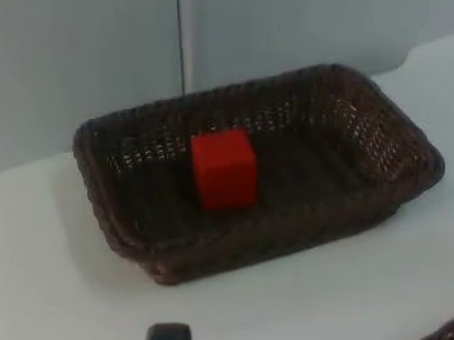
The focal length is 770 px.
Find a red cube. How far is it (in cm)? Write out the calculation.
Position in the image: (224, 167)
Edge pixels: (220, 133), (229, 207)
Size in pixels = sqrt((229 - 220)^2 + (207 - 133)^2) = 75 px
True size ≈ 6.7 cm
Distance from the camera = focal length * true size / size in pixels = 770 * 6.7 / 75 = 68.8 cm
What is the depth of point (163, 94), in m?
0.805
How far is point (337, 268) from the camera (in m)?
0.661
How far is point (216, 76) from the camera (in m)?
0.819
